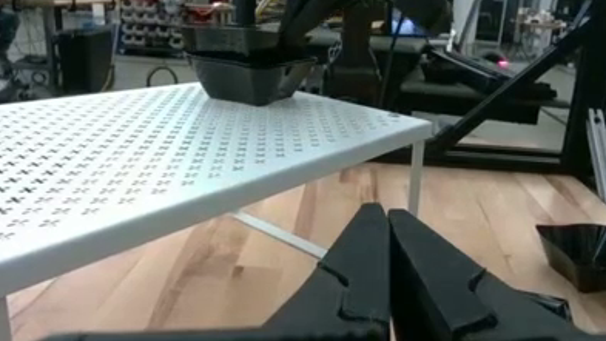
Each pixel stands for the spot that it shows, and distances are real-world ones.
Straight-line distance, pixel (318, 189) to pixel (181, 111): 11 in.
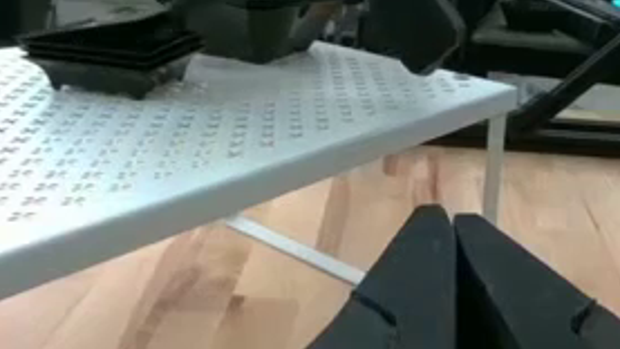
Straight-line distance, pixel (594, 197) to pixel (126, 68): 20 in.
